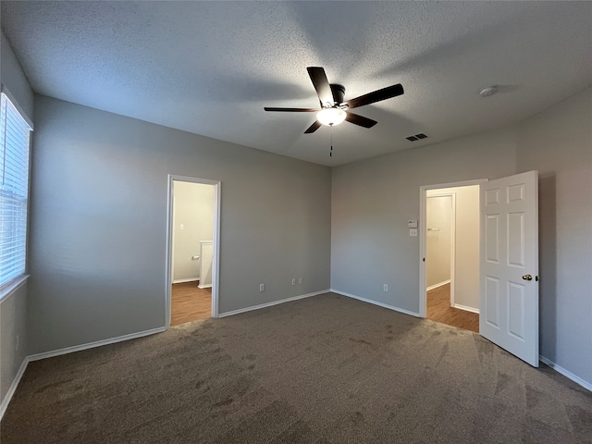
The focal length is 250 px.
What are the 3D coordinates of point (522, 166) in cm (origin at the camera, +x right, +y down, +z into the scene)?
(280, -69, 307)

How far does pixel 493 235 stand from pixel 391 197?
1.63 metres

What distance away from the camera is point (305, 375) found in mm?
2389

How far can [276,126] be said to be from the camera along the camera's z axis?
3.29 metres

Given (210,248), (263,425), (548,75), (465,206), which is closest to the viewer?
(263,425)

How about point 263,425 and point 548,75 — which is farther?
point 548,75

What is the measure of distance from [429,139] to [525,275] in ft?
6.98

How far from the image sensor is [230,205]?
4.02m

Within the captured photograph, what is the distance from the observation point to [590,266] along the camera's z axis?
2266 millimetres

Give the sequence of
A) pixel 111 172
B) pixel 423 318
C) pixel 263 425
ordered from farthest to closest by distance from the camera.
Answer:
1. pixel 423 318
2. pixel 111 172
3. pixel 263 425

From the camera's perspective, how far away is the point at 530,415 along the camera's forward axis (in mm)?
1889

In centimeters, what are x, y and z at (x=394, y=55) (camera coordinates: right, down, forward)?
(76, -128, 190)

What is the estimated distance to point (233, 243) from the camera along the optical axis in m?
4.05

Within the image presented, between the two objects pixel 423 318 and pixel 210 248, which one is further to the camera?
pixel 210 248

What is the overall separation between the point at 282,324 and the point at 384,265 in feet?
6.99

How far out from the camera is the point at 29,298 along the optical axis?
2.53 meters

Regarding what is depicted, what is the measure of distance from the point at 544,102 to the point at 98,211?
5.04 meters

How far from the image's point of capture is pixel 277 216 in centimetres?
461

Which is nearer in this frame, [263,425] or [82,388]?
[263,425]

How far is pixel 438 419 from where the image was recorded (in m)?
1.84

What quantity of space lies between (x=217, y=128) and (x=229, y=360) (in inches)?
113

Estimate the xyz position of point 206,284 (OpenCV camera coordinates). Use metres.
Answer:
(-2.09, 1.46, 5.81)

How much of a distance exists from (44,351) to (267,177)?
11.7ft
